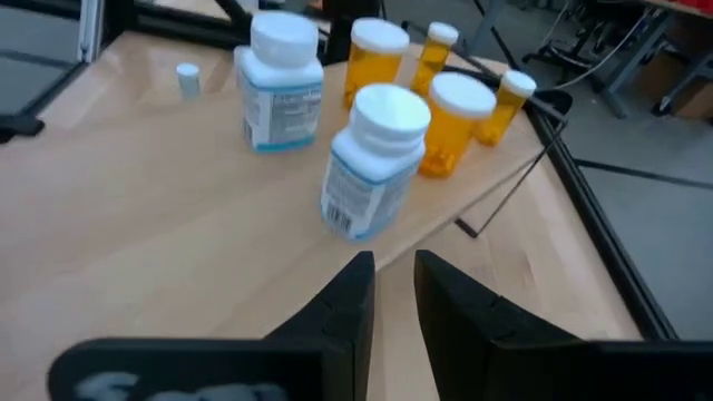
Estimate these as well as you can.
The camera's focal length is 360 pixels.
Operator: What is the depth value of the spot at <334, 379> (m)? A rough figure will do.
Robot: 0.04 metres
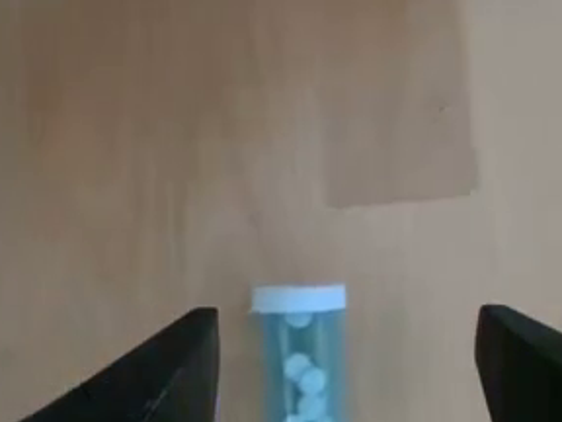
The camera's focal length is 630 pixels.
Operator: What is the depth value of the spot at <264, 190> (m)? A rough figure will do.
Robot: 0.19 metres
